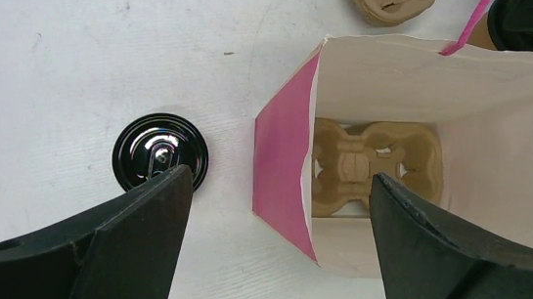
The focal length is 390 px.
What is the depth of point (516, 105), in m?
0.335
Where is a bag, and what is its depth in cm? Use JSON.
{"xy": [519, 118], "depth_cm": 34.0}
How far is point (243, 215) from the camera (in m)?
0.429
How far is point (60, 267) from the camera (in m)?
0.067
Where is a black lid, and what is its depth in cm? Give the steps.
Position in the image: (158, 143)
Endpoints: (113, 151), (207, 151)
Size in the image = 207 - 113 = 94 px
Physical size: about 8.8 cm
Depth = focal length * physical size / size in the image = 390 * 8.8 / 94 = 36.5 cm
